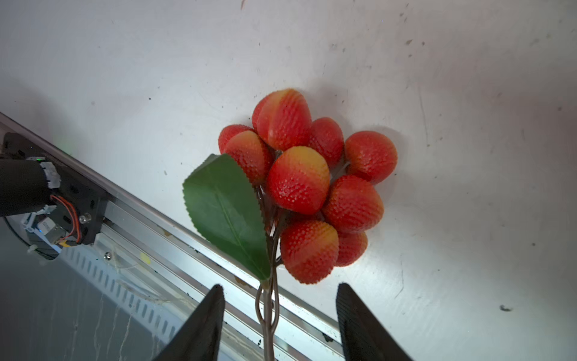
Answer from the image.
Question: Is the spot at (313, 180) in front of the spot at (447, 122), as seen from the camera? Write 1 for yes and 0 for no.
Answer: 1

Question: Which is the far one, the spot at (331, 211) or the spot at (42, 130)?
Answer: The spot at (42, 130)

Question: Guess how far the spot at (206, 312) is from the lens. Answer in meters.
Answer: 0.075 meters

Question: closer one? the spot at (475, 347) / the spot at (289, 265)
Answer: The spot at (289, 265)

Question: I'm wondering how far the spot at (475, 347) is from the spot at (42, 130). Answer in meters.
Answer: 0.532 meters

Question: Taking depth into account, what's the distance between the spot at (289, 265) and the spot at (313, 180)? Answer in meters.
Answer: 0.049 meters

